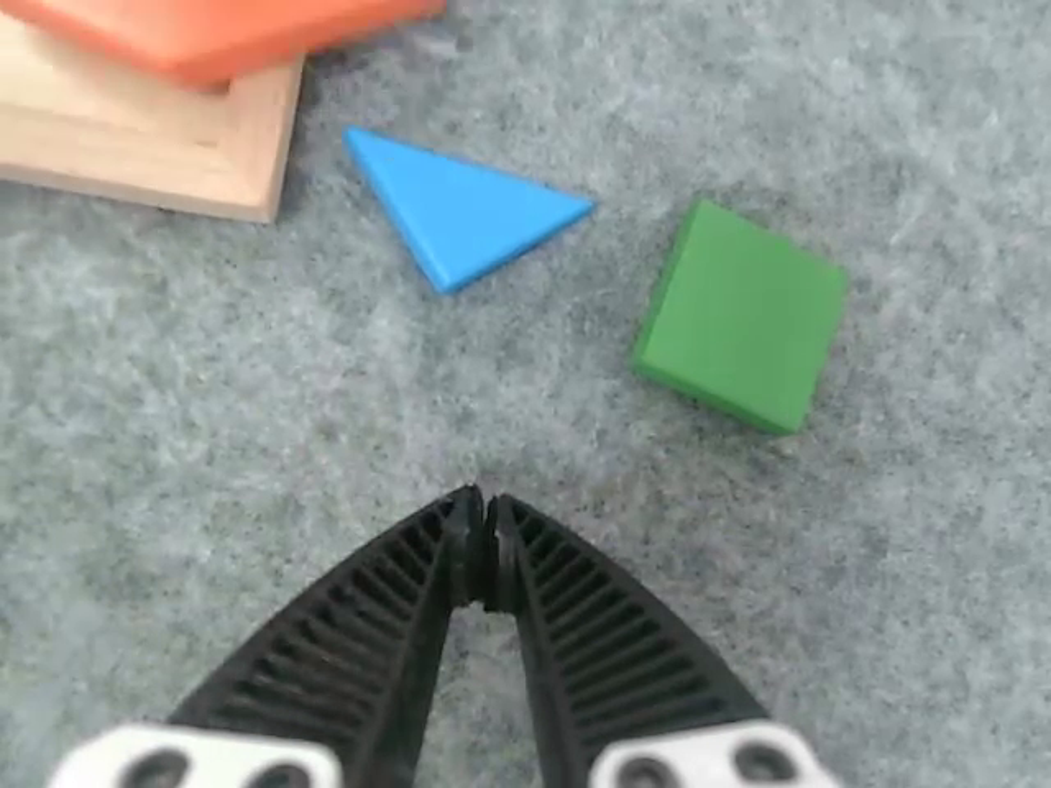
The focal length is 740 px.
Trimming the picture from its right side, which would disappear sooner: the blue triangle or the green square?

the green square

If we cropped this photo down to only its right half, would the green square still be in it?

yes

